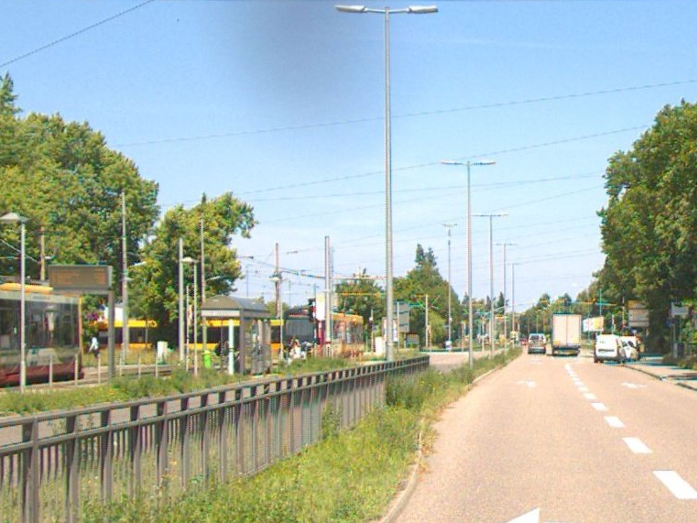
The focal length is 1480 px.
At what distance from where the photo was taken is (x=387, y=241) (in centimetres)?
3406

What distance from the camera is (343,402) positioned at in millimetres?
21255

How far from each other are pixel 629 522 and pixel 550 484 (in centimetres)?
334

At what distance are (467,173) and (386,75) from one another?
29409 millimetres

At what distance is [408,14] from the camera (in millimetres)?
34386

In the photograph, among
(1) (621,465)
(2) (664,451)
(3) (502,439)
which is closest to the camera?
(1) (621,465)

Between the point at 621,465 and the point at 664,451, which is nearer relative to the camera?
the point at 621,465

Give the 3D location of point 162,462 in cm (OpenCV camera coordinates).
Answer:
(-136, 141, 1119)

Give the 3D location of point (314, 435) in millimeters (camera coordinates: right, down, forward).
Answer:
(-407, 2048, 18414)

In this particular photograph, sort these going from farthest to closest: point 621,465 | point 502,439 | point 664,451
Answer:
point 502,439 > point 664,451 > point 621,465

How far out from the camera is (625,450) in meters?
20.6

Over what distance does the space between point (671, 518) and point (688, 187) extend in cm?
6637

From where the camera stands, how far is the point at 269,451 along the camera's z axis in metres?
15.4

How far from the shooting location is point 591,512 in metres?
13.0

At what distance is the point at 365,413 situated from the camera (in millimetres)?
22803

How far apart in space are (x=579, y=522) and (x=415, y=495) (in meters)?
2.35

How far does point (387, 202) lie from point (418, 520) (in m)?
21.9

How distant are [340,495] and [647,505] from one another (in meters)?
2.89

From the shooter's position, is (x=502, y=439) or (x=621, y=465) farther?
(x=502, y=439)

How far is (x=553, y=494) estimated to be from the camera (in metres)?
14.6

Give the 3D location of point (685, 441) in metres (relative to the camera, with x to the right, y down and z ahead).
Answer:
(5.19, 2.66, 22.41)

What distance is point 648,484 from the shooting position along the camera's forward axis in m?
15.5
